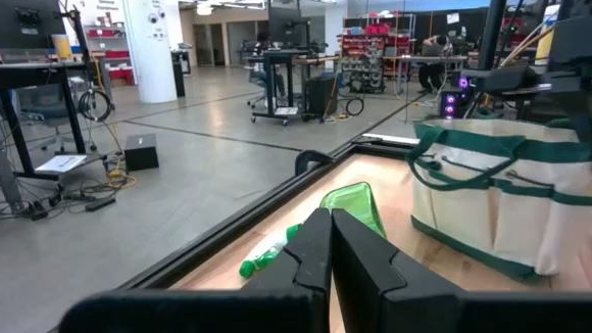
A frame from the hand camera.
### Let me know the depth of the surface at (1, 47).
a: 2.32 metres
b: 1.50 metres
a

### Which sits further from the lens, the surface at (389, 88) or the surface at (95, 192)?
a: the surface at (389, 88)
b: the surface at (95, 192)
a

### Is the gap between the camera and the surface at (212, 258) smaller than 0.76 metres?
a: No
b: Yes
b

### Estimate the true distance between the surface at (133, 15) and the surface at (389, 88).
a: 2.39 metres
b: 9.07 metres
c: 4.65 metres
c

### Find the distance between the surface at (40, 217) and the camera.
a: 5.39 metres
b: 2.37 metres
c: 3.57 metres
b

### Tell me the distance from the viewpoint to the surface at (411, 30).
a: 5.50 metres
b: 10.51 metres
a

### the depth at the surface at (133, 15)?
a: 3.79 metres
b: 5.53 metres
b

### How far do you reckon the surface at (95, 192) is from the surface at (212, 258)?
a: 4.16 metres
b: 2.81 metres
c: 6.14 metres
b

